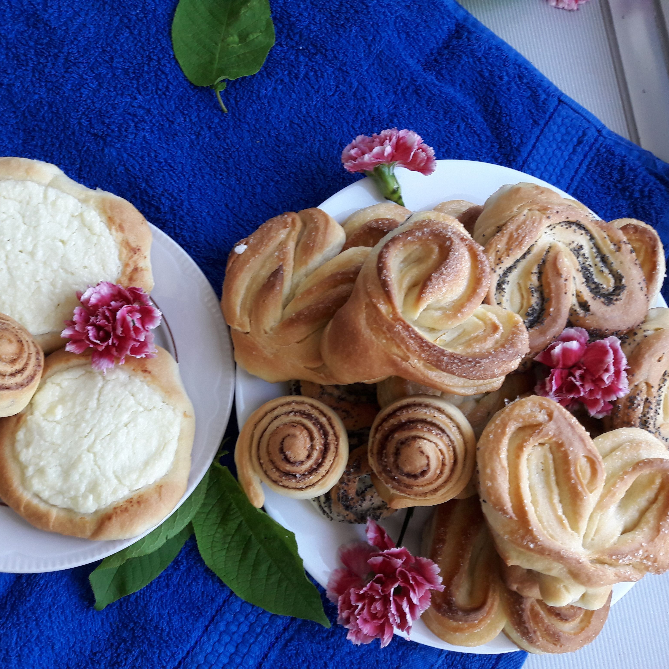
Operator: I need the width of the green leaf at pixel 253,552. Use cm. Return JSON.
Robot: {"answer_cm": 4.1}
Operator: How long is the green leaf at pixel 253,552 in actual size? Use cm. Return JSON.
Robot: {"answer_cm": 9.2}
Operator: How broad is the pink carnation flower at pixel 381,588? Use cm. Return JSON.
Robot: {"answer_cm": 5.1}
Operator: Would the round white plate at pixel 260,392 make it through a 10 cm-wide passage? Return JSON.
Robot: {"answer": false}
